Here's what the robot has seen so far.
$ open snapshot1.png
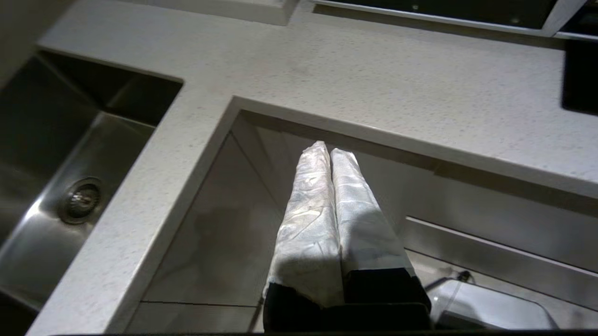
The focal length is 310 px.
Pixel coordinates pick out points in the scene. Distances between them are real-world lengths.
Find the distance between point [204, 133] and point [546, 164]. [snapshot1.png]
482 mm.
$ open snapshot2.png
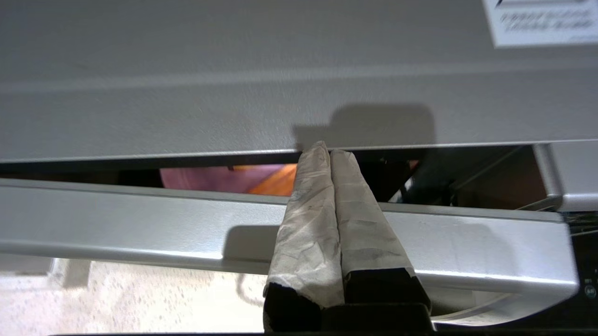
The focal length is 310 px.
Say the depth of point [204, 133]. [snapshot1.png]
494 mm.
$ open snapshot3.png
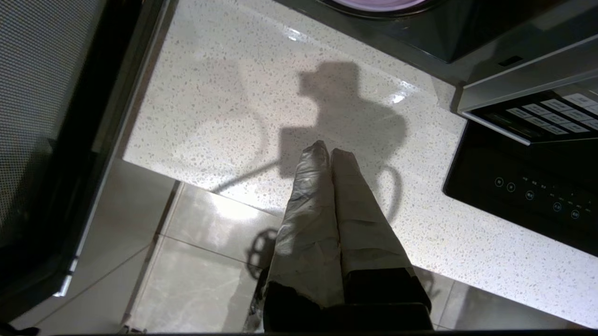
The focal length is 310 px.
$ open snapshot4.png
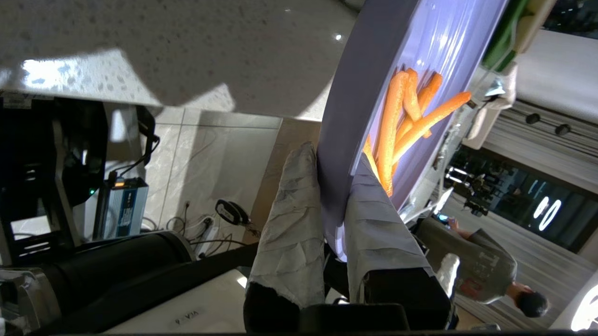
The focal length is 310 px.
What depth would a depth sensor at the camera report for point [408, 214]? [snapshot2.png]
126 mm.
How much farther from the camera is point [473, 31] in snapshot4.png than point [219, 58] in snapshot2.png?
37 mm.
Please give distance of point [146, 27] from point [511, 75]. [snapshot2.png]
186 mm.
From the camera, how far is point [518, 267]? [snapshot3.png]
410 mm.
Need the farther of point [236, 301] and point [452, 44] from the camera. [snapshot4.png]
Point [236, 301].
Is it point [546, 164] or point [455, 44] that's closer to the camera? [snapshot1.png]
Point [546, 164].
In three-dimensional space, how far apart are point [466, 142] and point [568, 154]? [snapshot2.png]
45 mm.
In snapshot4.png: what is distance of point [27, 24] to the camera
113 mm.
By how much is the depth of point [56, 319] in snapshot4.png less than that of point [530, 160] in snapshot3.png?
114 mm.
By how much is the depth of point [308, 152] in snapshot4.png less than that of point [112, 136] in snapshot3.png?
235 mm.
